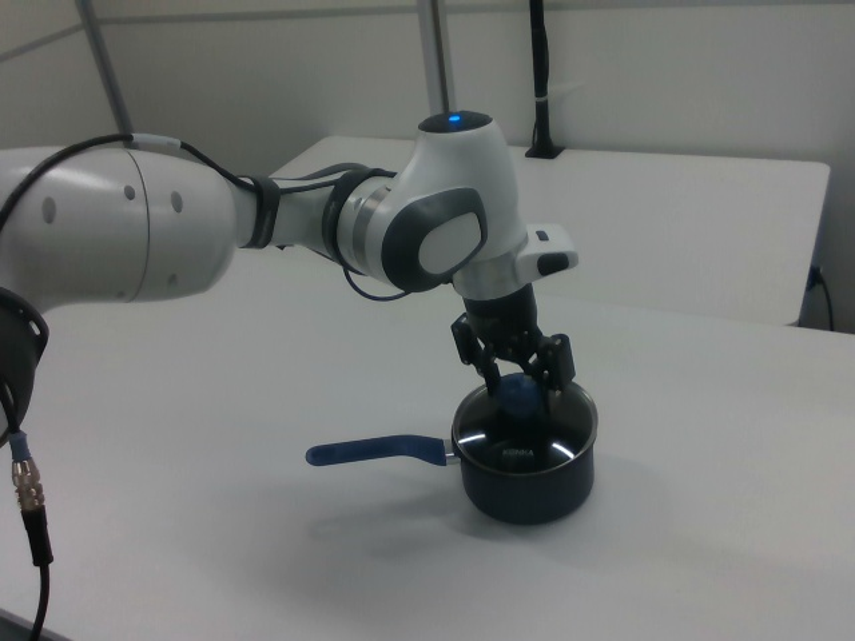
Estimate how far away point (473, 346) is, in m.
0.952
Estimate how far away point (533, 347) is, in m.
0.858
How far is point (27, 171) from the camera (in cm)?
51.1
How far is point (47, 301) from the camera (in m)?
0.531
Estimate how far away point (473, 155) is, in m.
0.725
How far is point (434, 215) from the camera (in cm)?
70.3
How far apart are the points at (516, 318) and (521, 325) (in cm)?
1.2
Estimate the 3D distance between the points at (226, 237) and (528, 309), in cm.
35.6
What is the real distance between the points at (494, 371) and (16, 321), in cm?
56.8
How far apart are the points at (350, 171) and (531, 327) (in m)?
0.247
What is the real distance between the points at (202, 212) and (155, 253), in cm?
4.4
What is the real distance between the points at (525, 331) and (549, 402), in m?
0.100
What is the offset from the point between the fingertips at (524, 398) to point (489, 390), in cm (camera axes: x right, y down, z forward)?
-3.9, -0.8, 1.3
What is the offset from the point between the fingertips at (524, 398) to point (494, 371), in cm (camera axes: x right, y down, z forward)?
-3.3, -3.0, 1.2
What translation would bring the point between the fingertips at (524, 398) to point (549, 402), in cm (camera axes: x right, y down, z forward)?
2.3, 0.0, -4.2
